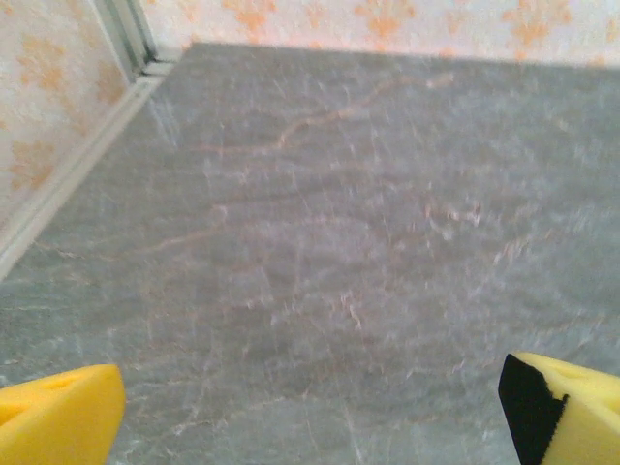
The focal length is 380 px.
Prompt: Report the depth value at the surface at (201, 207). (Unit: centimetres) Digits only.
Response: 27.6

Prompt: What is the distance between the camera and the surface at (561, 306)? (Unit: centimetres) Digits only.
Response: 21.5

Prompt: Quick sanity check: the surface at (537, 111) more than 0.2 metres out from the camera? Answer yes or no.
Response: Yes.

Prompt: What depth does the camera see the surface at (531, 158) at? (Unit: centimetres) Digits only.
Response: 29.1

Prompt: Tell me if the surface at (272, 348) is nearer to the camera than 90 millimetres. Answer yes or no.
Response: No.

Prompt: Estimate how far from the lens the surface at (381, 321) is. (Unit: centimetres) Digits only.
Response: 21.6

